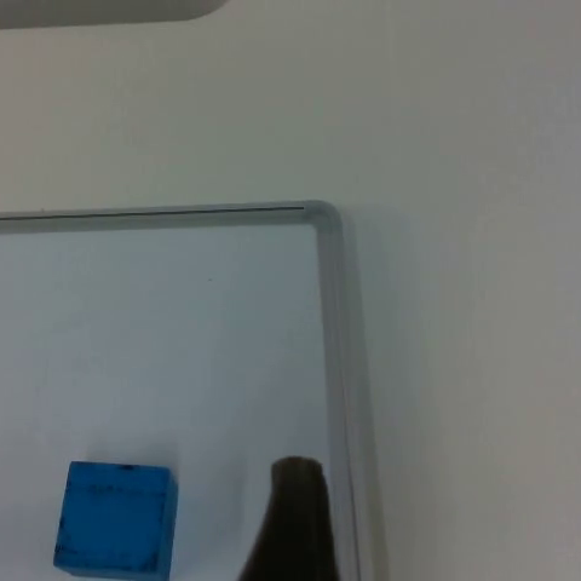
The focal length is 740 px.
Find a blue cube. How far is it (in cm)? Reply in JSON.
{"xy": [118, 521], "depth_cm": 35.5}
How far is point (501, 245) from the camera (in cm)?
47.1
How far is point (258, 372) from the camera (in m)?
0.440
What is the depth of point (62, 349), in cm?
45.5
